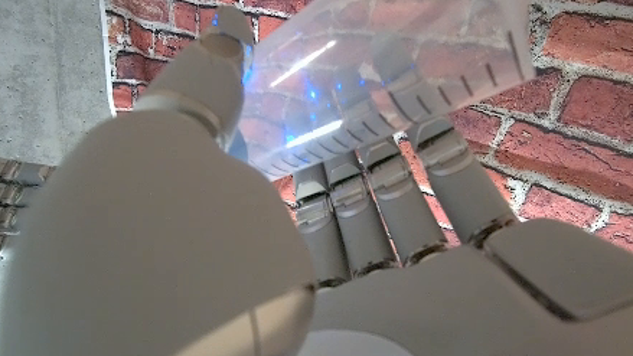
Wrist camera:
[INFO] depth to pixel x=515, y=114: 43.7 cm
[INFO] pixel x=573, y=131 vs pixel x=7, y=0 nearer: pixel x=573, y=131
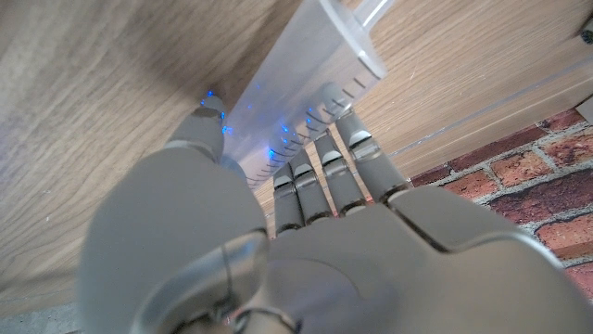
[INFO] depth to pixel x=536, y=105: 35.5 cm
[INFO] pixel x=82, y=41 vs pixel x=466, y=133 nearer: pixel x=82, y=41
